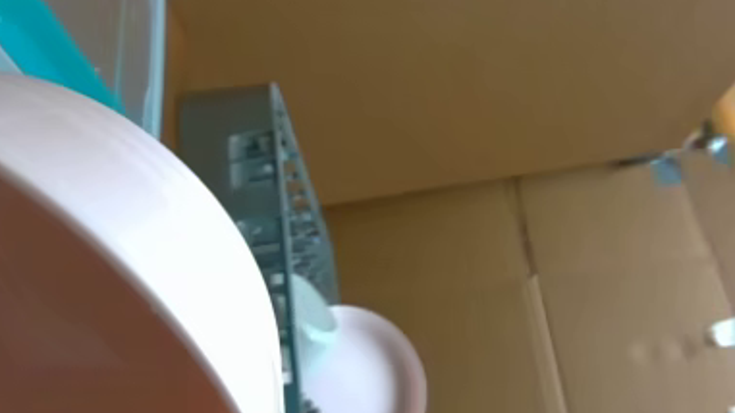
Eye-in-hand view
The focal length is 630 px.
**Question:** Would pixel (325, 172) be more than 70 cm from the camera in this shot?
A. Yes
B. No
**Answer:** A.

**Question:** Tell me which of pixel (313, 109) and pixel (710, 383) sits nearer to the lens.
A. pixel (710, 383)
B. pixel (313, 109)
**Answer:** B.

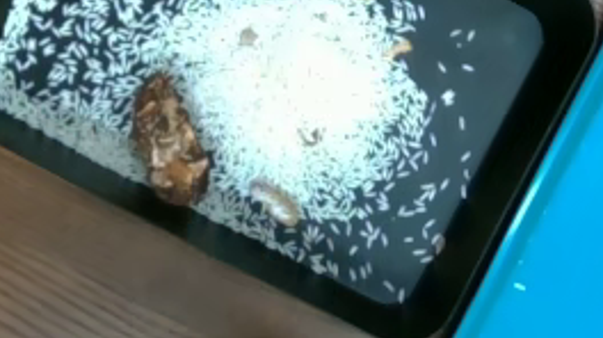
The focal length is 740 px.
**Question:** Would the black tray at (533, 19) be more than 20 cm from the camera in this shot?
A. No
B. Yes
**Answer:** B.

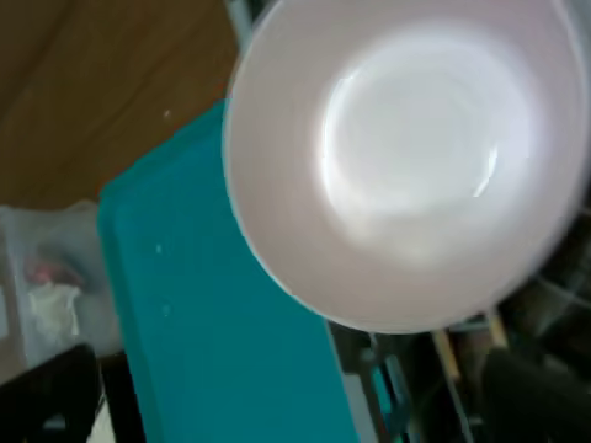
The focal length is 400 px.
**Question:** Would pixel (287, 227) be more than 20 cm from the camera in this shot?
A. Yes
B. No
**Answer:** B.

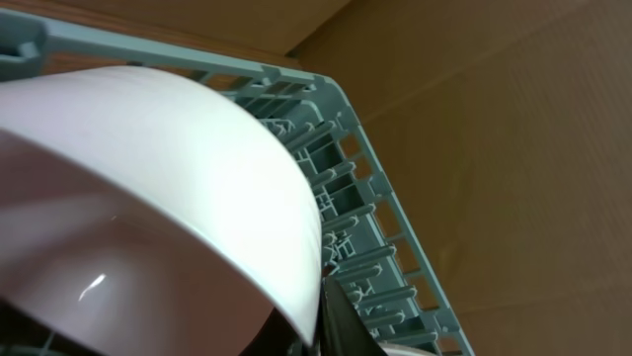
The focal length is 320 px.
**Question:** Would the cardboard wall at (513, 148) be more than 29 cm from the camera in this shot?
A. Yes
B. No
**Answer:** A.

